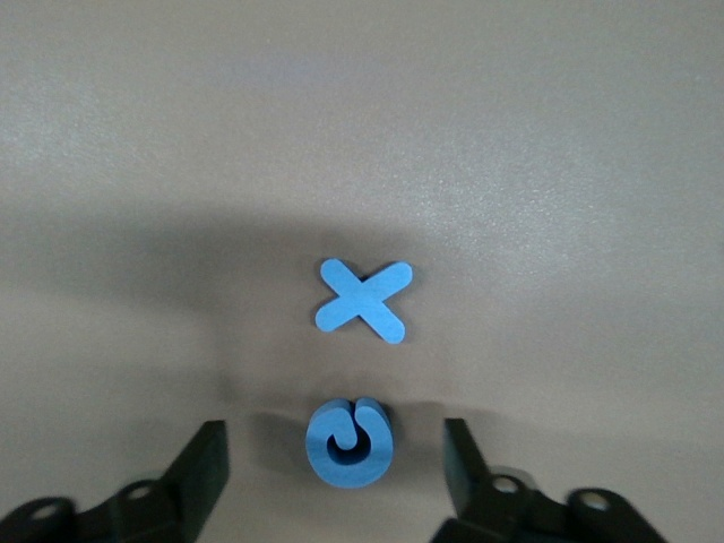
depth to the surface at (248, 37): 14.8cm.
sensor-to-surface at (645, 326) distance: 15.8cm.
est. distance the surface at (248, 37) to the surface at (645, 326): 17.3cm.
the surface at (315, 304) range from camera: 15.7cm.
